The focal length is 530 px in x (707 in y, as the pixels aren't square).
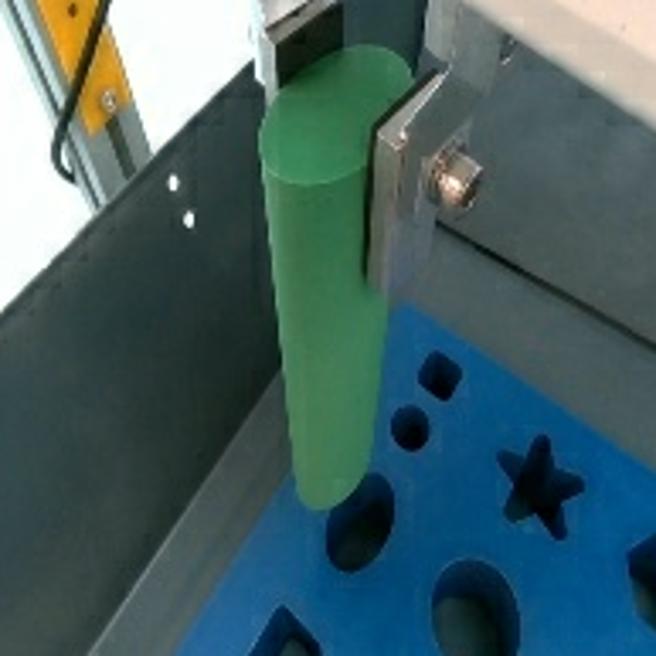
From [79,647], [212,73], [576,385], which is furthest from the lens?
[212,73]

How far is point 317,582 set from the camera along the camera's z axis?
0.272 m

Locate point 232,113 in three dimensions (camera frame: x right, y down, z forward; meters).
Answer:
(-0.056, -0.095, 0.312)

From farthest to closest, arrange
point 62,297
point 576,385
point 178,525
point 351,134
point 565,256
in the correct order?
point 565,256
point 576,385
point 178,525
point 62,297
point 351,134

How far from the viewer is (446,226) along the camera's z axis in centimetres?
44.2

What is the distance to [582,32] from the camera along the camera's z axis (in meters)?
0.068

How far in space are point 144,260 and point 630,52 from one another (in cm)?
26.3

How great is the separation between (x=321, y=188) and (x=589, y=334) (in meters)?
0.336

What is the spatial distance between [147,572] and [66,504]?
0.069 m

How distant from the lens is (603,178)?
0.380 m

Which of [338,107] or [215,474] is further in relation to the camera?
[215,474]

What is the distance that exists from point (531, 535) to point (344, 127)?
21.8 centimetres

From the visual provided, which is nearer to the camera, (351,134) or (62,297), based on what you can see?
(351,134)

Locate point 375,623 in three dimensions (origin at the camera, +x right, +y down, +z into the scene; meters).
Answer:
(0.023, 0.109, 0.261)

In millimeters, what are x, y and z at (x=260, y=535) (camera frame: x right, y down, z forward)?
(-36, 83, 284)

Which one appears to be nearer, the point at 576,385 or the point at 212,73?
the point at 576,385

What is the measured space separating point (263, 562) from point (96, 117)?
8.18 inches

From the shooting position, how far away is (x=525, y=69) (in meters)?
0.397

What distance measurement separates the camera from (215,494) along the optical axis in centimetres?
35.0

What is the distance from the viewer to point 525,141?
1.326 ft

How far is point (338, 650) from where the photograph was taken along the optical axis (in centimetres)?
25.6

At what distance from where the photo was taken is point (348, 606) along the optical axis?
0.265m

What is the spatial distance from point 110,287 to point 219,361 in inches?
3.47
